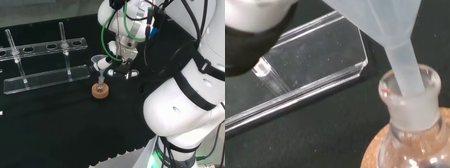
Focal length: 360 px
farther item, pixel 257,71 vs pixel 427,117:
pixel 257,71
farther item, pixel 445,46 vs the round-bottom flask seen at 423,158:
pixel 445,46
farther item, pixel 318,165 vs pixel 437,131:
pixel 318,165
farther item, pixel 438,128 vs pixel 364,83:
pixel 364,83
